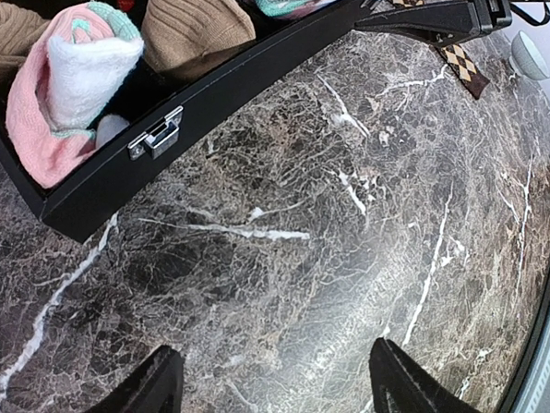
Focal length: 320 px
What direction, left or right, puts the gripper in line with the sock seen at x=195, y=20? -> Left.
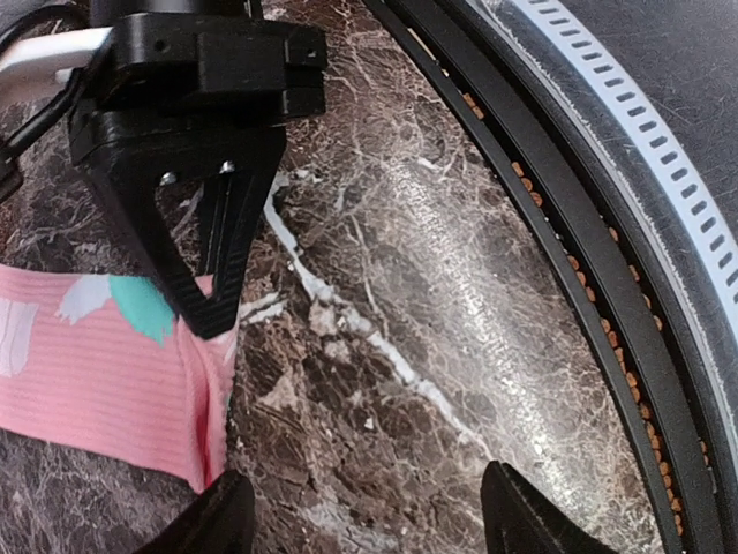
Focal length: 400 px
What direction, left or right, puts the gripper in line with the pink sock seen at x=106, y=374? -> Left.
